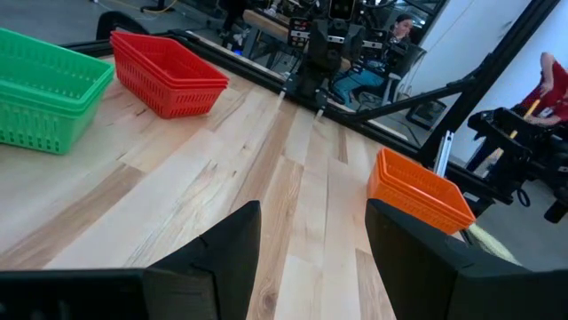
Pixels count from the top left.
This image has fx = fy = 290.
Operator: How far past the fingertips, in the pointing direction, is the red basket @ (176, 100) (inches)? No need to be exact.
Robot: About 13 inches
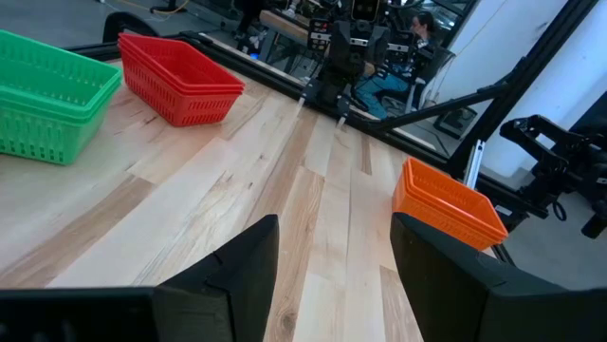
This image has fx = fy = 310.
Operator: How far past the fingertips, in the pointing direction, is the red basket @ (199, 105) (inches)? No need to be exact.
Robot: About 13 inches
